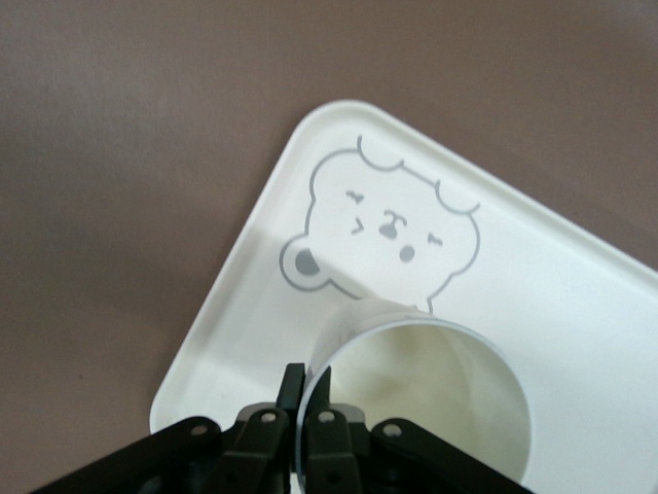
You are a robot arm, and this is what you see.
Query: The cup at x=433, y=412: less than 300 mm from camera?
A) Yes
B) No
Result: A
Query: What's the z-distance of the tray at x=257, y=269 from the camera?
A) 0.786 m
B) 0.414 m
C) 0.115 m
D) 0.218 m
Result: D
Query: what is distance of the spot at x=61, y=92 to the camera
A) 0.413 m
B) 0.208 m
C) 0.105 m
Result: B
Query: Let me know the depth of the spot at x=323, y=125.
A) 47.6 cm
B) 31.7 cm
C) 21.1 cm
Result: C
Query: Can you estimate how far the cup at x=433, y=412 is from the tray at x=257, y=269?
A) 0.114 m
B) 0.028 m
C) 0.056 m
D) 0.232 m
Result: A
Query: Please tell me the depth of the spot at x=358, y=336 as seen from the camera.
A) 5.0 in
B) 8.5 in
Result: A
